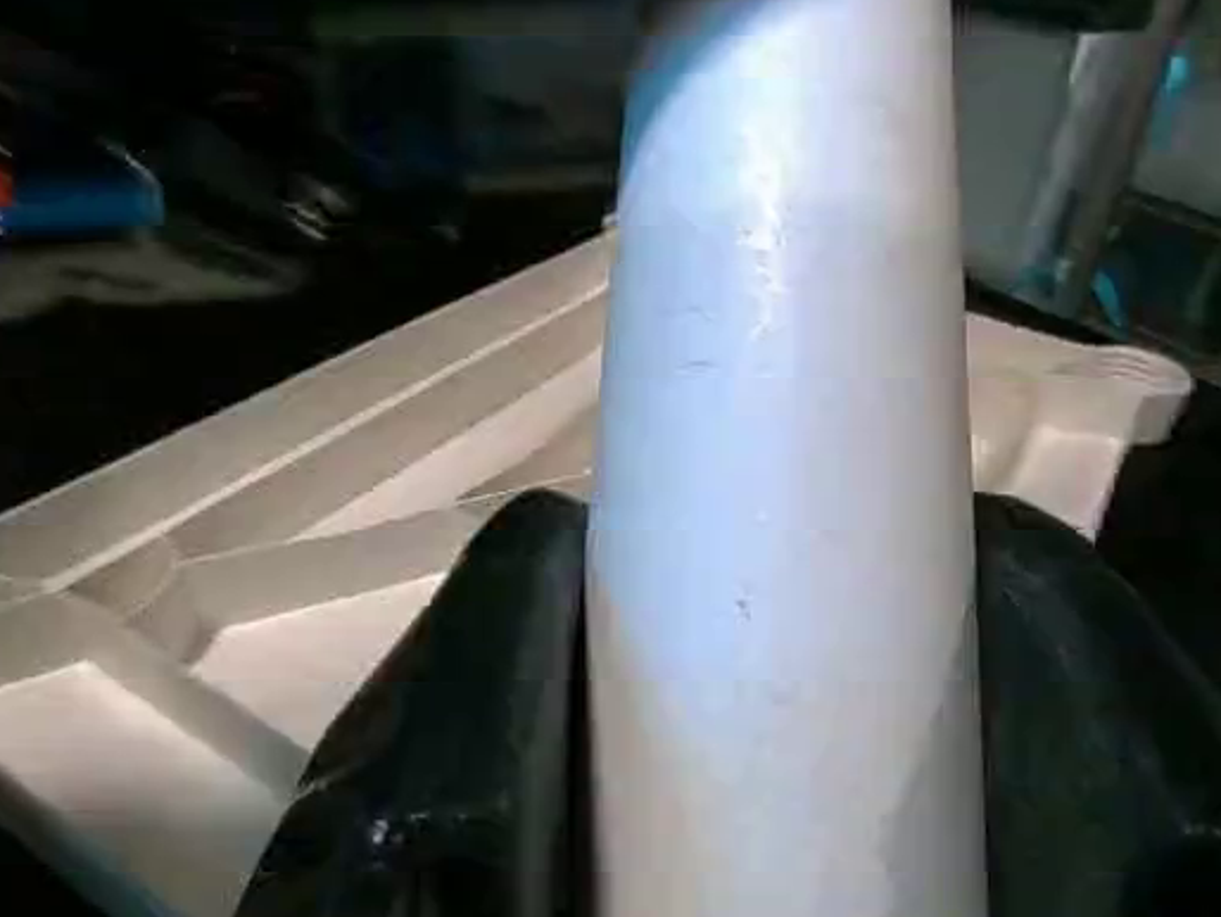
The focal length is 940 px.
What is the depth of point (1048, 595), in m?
0.08
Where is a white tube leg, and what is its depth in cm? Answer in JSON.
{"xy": [787, 728], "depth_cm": 7.7}
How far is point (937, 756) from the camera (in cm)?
8.1
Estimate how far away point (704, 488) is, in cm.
8.5
